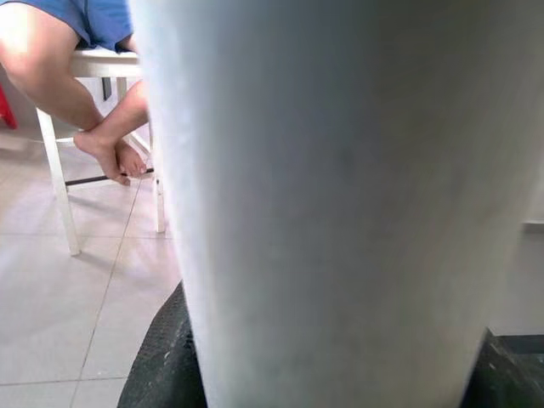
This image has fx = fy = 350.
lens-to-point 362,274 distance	0.05 m
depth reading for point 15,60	0.82 m
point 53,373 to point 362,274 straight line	1.19 m
